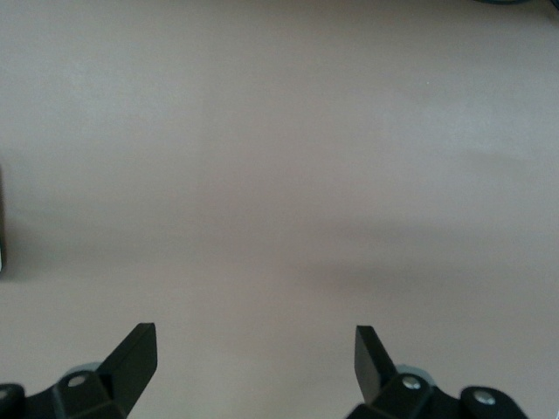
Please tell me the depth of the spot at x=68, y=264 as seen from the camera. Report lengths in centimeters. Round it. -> 56
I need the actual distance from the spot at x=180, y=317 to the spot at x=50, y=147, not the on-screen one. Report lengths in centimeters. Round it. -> 35
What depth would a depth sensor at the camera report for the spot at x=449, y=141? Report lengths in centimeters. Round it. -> 56
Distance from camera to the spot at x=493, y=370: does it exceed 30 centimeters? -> Yep.
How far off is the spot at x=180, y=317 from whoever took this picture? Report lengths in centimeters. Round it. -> 59
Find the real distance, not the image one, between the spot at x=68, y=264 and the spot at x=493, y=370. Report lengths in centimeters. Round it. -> 81
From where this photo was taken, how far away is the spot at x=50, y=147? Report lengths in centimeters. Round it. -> 52
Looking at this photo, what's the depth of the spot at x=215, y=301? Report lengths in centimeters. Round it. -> 59
